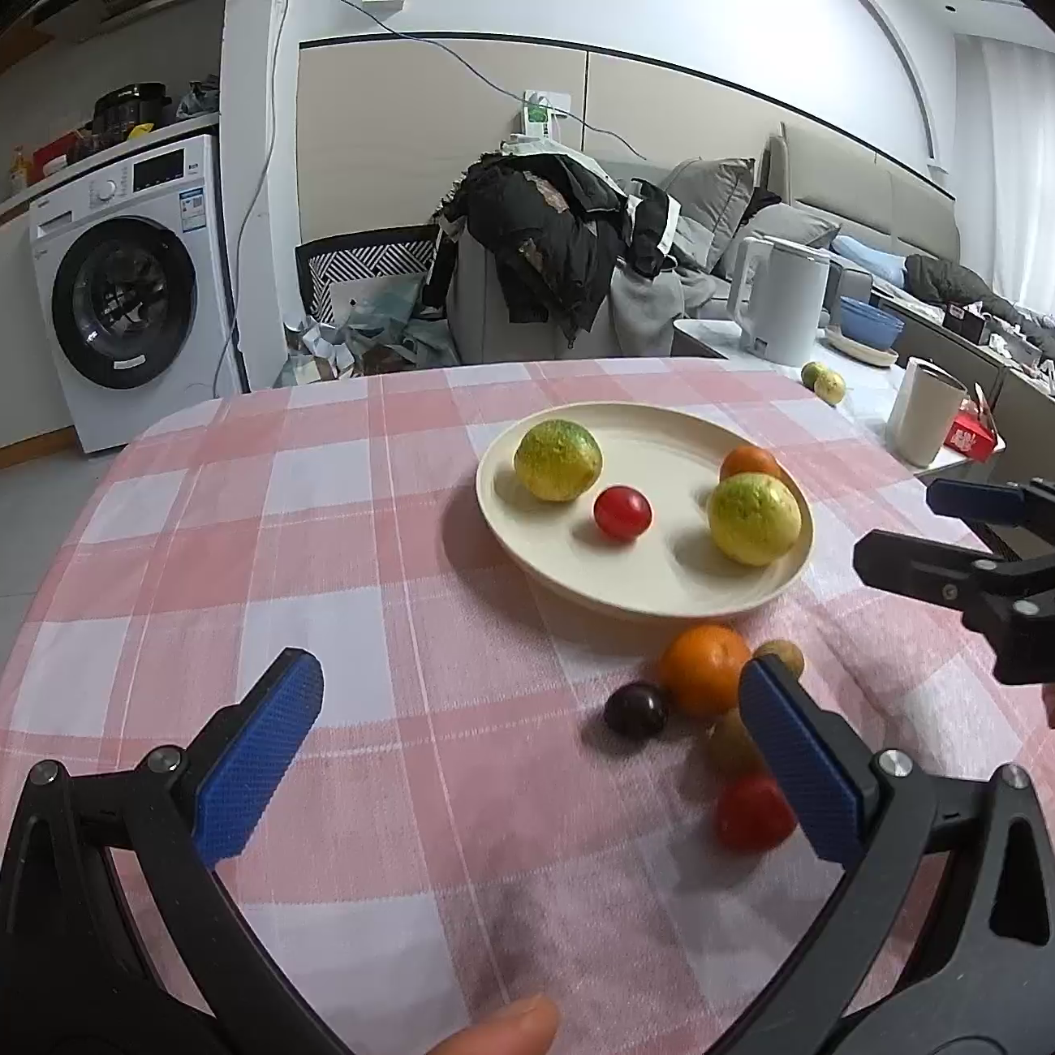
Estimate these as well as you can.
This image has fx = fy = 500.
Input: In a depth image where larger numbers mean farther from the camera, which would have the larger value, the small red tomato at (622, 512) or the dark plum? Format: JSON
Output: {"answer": "the small red tomato"}
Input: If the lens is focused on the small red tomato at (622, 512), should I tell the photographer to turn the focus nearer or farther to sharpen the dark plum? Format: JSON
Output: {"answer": "nearer"}
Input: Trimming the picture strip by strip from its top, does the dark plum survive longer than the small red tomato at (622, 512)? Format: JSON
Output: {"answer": "yes"}
